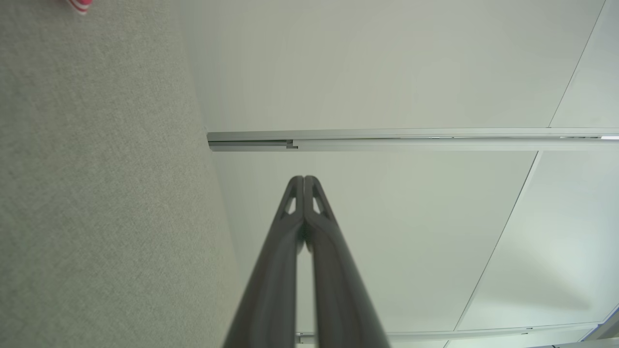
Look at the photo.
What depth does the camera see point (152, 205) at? 22 cm
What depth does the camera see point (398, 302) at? 99 cm
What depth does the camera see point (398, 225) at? 82 cm
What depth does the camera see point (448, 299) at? 97 cm
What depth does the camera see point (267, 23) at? 55 cm
